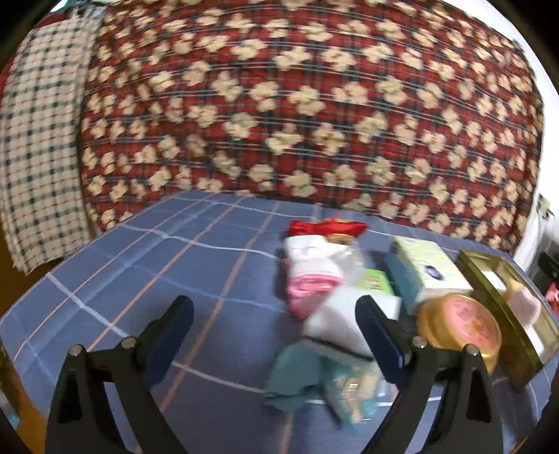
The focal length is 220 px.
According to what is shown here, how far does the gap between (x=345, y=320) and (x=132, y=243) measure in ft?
1.04

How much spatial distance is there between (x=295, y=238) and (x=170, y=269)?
0.17 m

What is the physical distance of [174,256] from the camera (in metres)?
0.28

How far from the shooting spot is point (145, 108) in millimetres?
465

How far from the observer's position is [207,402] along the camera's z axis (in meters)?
0.12

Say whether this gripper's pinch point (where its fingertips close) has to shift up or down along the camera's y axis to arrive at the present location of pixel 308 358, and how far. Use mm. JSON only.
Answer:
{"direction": "down", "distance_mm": 51}

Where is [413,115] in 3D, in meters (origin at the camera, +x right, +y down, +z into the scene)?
(0.331, -0.292, 0.360)

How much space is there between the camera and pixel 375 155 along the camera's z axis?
0.43 meters

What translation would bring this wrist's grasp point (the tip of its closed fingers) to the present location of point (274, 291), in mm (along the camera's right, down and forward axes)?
(2, 25, 108)

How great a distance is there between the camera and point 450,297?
0.533 ft

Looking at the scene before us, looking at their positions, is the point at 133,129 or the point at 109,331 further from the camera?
the point at 133,129

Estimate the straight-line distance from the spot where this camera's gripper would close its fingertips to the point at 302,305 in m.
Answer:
0.08

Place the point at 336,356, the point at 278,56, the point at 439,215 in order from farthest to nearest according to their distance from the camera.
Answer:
1. the point at 439,215
2. the point at 278,56
3. the point at 336,356

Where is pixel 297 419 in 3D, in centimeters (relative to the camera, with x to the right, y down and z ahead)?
(1.7, 12.9, 11.2)

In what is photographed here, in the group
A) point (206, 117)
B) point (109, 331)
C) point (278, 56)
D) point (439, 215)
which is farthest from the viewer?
point (439, 215)

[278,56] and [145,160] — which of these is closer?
[278,56]

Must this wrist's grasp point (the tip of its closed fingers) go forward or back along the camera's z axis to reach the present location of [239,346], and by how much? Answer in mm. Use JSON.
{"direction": "forward", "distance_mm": 38}

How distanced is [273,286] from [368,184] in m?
0.38

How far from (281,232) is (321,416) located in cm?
30.1

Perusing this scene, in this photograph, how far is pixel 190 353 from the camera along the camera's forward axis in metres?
0.15

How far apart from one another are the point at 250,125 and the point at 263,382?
1.585ft

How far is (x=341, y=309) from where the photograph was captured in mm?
134

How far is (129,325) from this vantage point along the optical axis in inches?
6.34

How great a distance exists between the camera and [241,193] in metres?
0.56

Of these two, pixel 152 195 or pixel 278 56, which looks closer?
pixel 278 56

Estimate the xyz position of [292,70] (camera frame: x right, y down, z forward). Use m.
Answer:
(0.043, -0.374, 0.364)

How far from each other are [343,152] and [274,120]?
0.565ft
